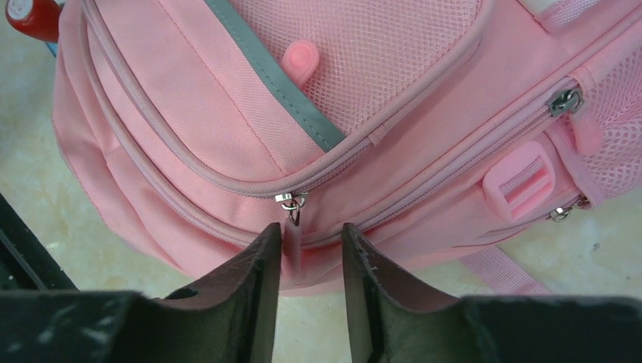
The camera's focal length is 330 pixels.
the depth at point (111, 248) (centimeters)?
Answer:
about 29.0 centimeters
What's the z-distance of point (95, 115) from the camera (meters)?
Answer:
about 0.188 meters
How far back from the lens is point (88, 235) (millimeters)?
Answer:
about 296 millimeters
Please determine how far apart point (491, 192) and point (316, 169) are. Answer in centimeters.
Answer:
about 8.2 centimeters
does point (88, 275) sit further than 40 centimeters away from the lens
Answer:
no
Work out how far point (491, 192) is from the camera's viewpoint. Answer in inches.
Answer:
about 5.7 inches
